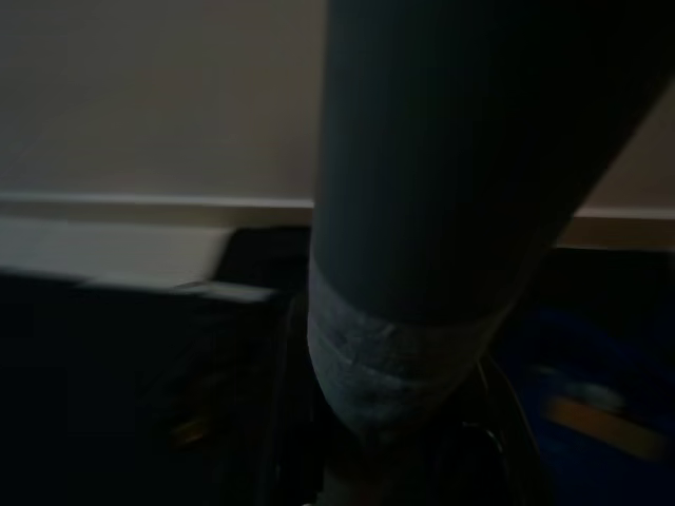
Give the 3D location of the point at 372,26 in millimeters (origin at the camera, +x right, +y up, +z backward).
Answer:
(3, 22, -41)

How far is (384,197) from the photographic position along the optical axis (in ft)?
0.156

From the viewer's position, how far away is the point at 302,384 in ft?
0.216

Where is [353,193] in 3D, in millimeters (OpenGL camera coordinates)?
(2, 7, -50)

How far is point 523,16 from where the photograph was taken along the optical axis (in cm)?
3.7

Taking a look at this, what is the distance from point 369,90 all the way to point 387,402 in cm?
4.2

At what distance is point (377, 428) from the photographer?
0.065m

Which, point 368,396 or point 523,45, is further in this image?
point 368,396

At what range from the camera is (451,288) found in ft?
0.175

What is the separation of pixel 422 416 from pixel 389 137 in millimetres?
43

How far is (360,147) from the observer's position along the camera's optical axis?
4.7 cm

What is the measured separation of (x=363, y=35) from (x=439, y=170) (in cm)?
1.5

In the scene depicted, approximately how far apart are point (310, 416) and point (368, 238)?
0.097 feet

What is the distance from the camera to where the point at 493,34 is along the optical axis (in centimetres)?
3.8

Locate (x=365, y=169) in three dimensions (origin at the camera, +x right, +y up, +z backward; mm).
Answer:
(3, 9, -47)

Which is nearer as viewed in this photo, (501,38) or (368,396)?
(501,38)

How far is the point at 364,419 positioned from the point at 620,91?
5.2cm

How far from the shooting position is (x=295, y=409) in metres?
0.063

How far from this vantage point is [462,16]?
38 millimetres
